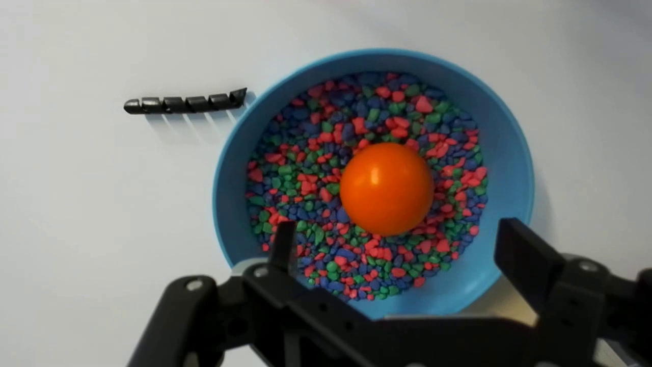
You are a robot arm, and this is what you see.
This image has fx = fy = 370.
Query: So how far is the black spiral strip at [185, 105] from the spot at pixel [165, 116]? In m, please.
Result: 0.021 meters
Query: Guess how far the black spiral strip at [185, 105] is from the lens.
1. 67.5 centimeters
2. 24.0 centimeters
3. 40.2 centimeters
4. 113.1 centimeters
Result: 2.
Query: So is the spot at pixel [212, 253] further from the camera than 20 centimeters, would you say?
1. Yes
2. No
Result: 1.
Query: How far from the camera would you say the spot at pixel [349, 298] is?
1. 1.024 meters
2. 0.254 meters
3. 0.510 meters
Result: 2.
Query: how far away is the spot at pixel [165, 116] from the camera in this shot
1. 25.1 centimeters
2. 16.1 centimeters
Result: 1.
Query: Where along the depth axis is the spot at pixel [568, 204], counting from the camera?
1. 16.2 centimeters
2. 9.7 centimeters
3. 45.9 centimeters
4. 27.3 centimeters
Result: 4.
